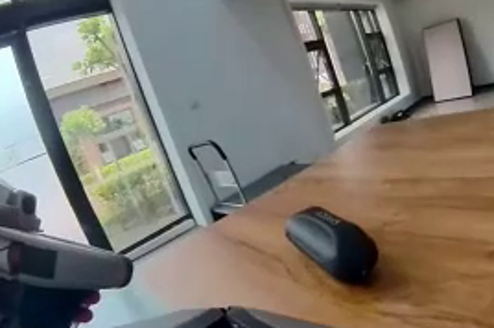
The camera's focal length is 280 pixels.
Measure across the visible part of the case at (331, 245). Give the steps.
Real size ≈ 6.3 cm
Endpoints: (317, 263), (351, 222)
Size in pixels = √((351 - 317)² + (263 - 222)²) = 53 px
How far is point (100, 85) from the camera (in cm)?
245.7
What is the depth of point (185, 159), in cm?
252.8
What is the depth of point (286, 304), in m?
0.292
